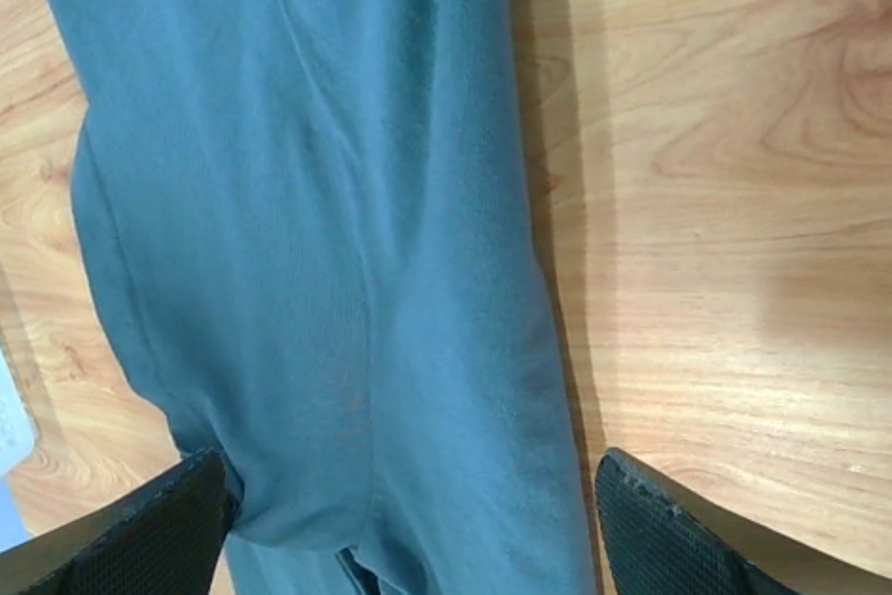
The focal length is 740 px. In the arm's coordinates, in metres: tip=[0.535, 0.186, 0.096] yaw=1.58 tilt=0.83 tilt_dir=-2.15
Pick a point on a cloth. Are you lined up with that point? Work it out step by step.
Cloth: at (302, 194)
Spot straight below the gripper: (596, 351)
Offset right in the picture ≈ -0.105 m
Offset up in the picture ≈ 0.029 m
Picture right, in the arm's axes = (cos(yaw), sin(yaw)) = (cos(1.58), sin(1.58)) = (-0.009, 1.000)
Picture up, in the arm's axes = (-sin(yaw), cos(yaw)) = (-1.000, -0.009)
Move = offset right × picture right + offset up × picture up = -0.105 × (-0.009, 1.000) + 0.029 × (-1.000, -0.009) = (-0.028, -0.105) m
Target = tip + move = (0.535, 0.186) + (-0.028, -0.105) = (0.507, 0.081) m
Length of the move = √((-0.028)² + (-0.105)²) = 0.109 m
Lined up (within 0.02 m)? 0.109 ≥ 0.02, so no
